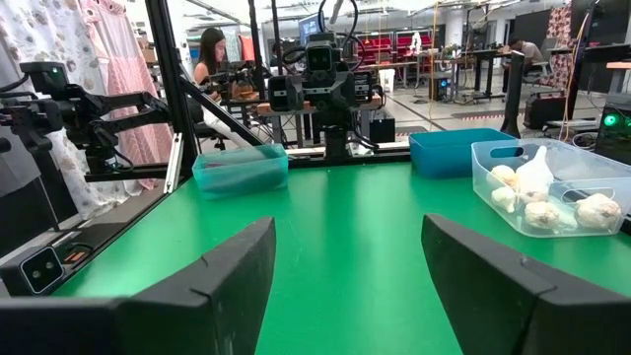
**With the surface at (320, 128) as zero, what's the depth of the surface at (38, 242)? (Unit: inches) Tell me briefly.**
by 74.2 inches

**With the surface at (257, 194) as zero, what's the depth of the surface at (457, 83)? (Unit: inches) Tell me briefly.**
by 167.0 inches

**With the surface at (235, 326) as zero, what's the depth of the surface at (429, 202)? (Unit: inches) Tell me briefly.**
by 18.8 inches

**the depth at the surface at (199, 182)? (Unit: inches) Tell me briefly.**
Looks like 24.7 inches.

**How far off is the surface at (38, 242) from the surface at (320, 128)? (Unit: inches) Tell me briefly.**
Best guess: 120.4 inches.

